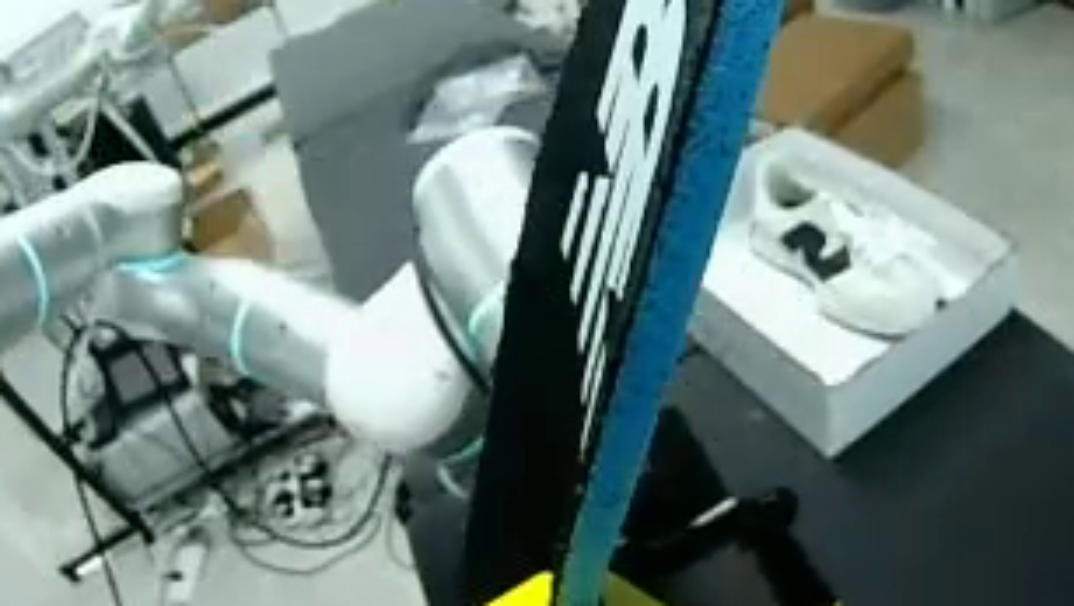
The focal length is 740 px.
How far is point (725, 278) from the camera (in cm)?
91.2
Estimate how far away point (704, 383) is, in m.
0.795
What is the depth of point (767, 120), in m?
1.946
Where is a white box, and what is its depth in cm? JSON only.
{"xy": [788, 373], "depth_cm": 67.3}
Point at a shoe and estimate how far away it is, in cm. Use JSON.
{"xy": [872, 274], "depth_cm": 75.7}
